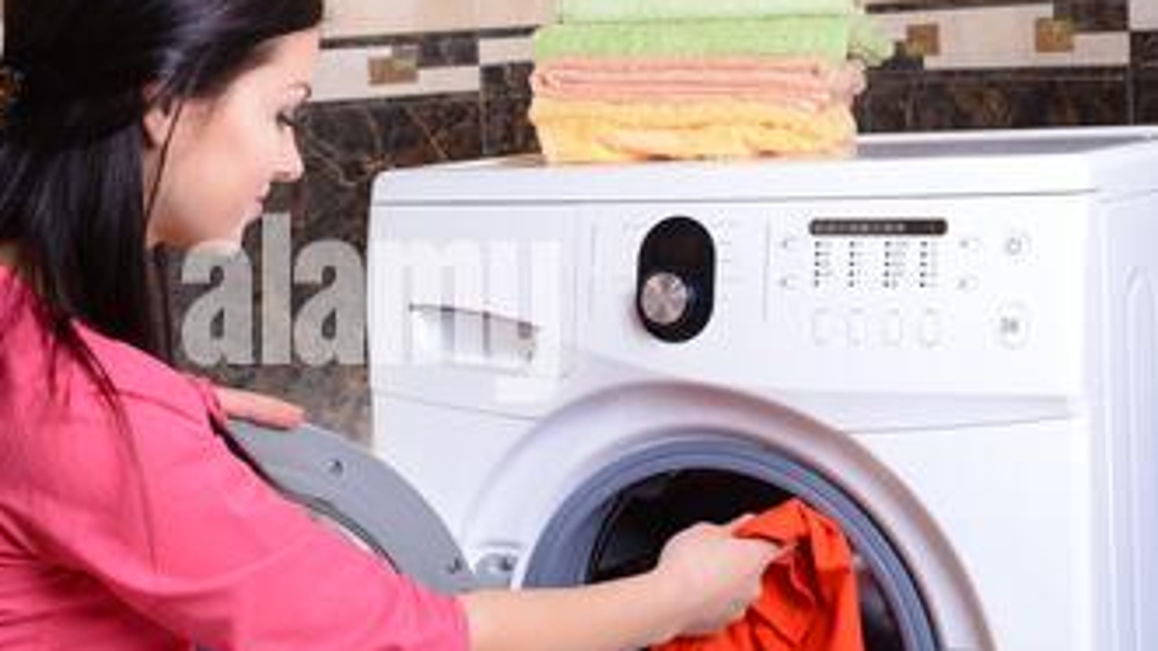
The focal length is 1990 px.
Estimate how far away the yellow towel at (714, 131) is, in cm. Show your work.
Opposite edges: (533, 131), (856, 137)
Physical size ≈ 28.8 cm
Size in the image = √((856 − 533)² + (137 − 131)²) = 323 px
Distance from the camera = focal length × physical size / size in the image = 1990 × 28.8 / 323 = 177.4 cm
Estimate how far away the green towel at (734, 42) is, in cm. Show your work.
Opposite edges: (534, 35), (889, 40)
Physical size ≈ 31.5 cm
Size in the image = √((889 − 534)² + (40 − 35)²) = 355 px
Distance from the camera = focal length × physical size / size in the image = 1990 × 31.5 / 355 = 176.6 cm
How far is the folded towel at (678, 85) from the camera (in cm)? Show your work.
Opposite edges: (530, 83), (865, 83)
Physical size ≈ 29.8 cm
Size in the image = 865 − 530 = 335 px
Distance from the camera = focal length × physical size / size in the image = 1990 × 29.8 / 335 = 177.0 cm
